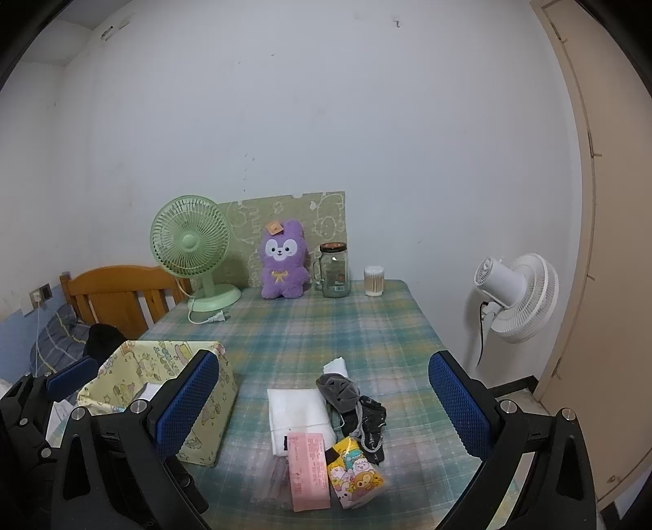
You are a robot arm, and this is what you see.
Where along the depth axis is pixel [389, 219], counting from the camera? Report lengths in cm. about 72.9 centimetres
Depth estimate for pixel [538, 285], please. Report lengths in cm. about 51.3 centimetres
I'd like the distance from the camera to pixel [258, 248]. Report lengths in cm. about 77.6 centimetres
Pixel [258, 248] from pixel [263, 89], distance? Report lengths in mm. about 521 millimetres
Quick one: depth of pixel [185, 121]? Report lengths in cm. about 62.2 centimetres
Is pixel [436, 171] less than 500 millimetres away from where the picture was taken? no
